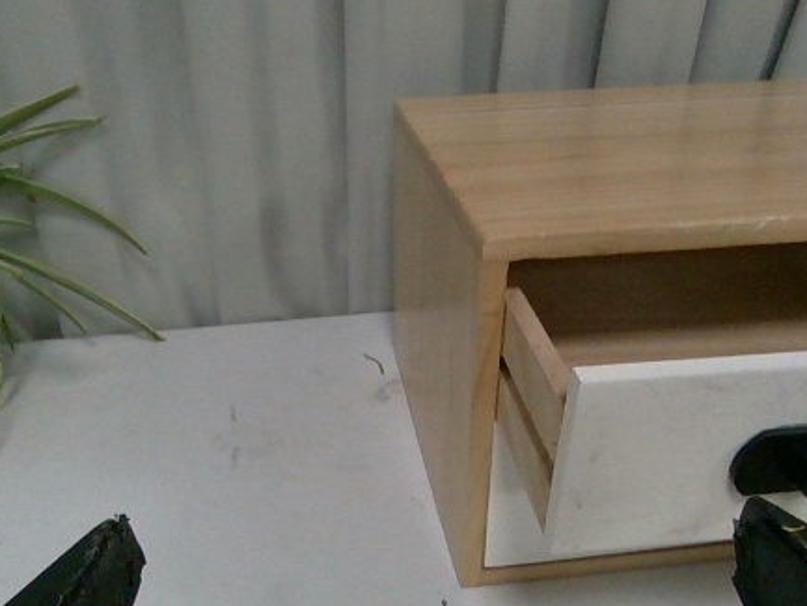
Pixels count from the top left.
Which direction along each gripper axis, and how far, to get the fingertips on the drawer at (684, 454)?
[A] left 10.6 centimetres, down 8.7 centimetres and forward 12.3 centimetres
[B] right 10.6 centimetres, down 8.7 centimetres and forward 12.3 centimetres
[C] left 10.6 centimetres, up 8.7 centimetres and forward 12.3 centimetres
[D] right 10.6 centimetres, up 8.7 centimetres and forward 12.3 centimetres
[B] right 10.6 centimetres, down 8.7 centimetres and forward 12.3 centimetres
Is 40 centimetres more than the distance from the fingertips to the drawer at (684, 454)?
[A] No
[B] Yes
[B] Yes
